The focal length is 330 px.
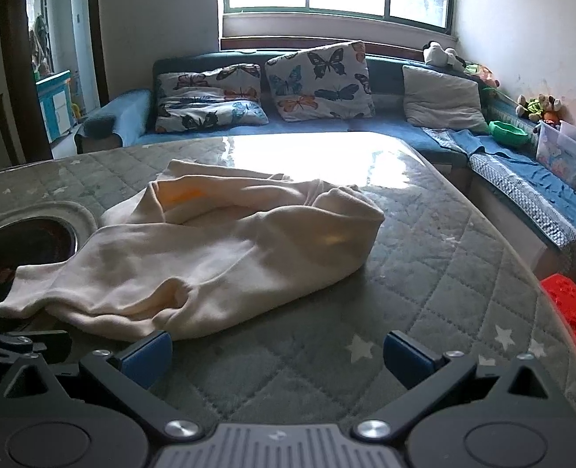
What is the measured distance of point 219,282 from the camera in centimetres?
24.1

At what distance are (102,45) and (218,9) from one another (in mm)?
792

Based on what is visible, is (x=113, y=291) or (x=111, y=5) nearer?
(x=113, y=291)

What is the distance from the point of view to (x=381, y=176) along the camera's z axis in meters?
0.443

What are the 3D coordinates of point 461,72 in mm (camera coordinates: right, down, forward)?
(1244, -1178, 1894)

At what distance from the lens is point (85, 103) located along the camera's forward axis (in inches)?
137.60

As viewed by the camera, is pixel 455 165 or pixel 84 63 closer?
pixel 455 165

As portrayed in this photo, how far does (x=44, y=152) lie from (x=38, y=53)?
1.620m

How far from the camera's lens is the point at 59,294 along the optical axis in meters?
0.207

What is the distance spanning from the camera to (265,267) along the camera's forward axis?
25.7 centimetres

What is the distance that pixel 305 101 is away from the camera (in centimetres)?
176.4

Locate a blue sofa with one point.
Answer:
[348,128]

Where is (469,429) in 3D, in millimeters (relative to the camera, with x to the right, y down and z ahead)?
(37, 38, 49)

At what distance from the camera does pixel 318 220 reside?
27.1cm

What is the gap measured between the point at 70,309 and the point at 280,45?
7.628 feet

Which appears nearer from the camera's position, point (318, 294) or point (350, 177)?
point (318, 294)

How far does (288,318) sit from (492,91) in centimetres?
247.7

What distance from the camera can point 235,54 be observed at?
68.74 inches
